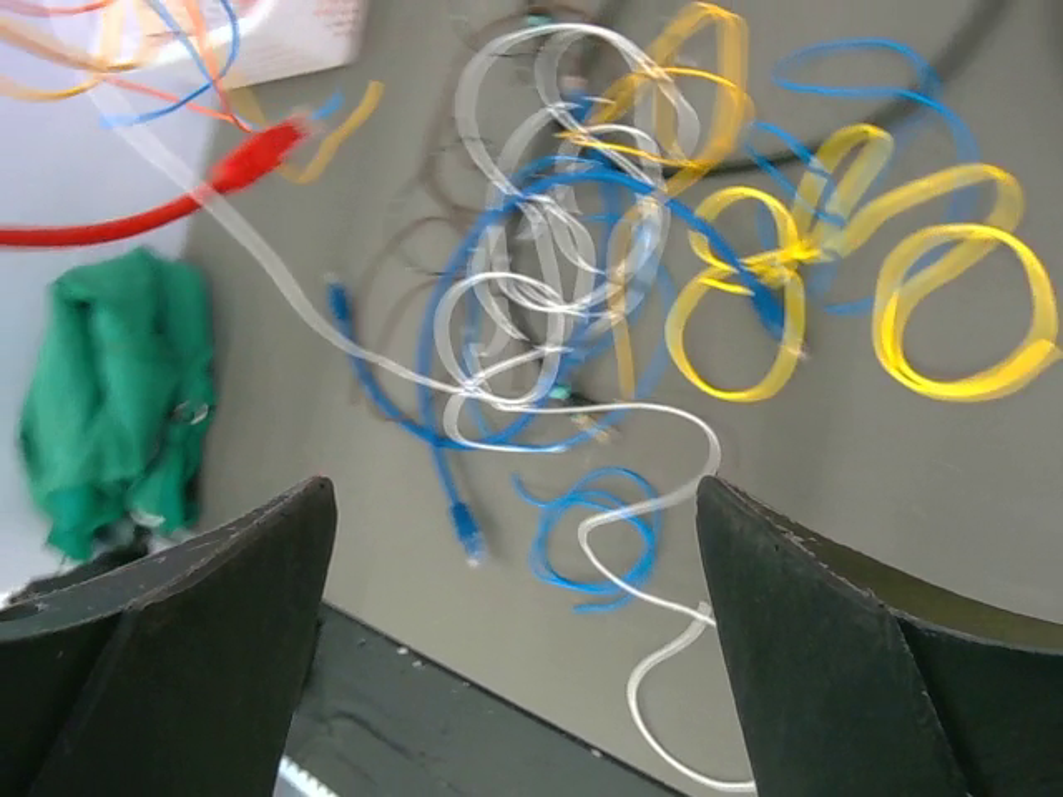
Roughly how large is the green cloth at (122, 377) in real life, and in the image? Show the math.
Physical size ≈ 26.9 cm
Edges: (99, 531), (142, 249)
Size in the image = √((142 − 99)² + (531 − 249)²) = 285 px
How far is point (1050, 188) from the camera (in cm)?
28.4
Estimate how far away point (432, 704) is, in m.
0.416
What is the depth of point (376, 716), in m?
0.437
